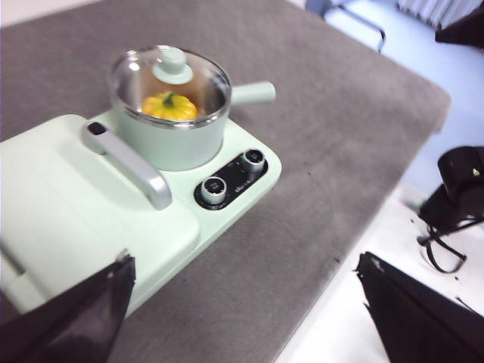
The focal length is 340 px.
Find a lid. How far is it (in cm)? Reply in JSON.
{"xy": [148, 72], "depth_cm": 45.3}
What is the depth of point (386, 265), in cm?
10.6
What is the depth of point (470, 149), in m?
0.506
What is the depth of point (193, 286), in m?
0.435
